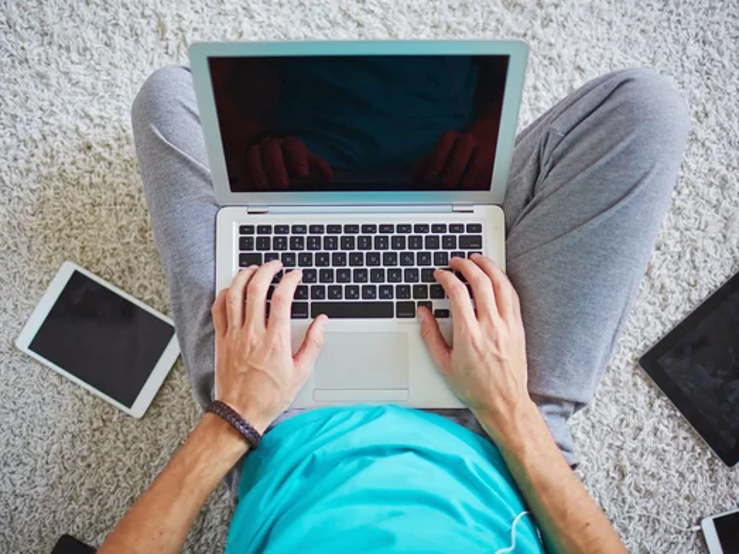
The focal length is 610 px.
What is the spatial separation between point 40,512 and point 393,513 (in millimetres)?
709

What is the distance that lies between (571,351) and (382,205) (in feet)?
0.95

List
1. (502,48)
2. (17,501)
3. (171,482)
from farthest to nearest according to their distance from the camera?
(17,501) → (171,482) → (502,48)

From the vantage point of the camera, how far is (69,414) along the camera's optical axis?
39.6 inches

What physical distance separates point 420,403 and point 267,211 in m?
0.30

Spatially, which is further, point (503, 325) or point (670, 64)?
point (670, 64)

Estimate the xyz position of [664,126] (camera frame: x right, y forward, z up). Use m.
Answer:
(0.37, 0.76, 0.19)

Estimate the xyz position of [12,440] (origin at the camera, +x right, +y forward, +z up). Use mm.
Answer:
(-592, 1003, -270)

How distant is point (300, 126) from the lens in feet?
2.13

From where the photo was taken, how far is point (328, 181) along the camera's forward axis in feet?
2.31

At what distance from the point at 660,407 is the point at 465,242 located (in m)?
0.53

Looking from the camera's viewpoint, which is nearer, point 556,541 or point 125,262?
point 556,541

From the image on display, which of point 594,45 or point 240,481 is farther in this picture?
point 594,45

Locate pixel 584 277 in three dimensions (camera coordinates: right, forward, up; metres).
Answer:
(0.26, 0.73, 0.00)

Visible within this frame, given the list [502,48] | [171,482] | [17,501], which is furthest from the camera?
[17,501]

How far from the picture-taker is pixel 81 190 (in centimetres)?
103

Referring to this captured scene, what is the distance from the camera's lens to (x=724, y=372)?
1.01 m

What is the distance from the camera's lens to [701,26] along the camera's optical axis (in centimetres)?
108

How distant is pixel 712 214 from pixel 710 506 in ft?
1.61

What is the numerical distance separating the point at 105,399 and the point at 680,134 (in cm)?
94

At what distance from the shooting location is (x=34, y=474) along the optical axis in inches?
39.4

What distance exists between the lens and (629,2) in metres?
1.08

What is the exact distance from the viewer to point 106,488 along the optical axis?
100cm
